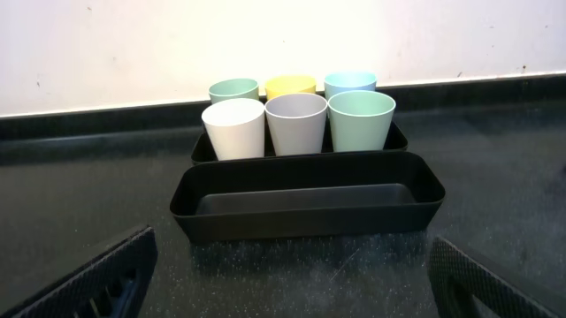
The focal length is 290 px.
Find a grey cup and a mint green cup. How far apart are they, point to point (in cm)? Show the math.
Grey cup: pixel (299, 126), depth ≈ 31.3 cm
Mint green cup: pixel (355, 118), depth ≈ 29.9 cm
Offset across the image ≈ 5.7 cm
Depth offset = 31.3 − 29.9 = 1.4 cm
Total distance = √(offset across the image² + depth offset²) = √(5.7² + 1.4²) = 5.9 cm
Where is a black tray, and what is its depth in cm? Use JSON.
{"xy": [348, 193], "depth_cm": 32.8}
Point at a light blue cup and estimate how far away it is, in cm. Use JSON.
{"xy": [352, 79], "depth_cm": 42.1}
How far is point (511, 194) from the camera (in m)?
0.309
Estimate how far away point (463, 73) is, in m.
0.460
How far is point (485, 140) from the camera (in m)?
0.403
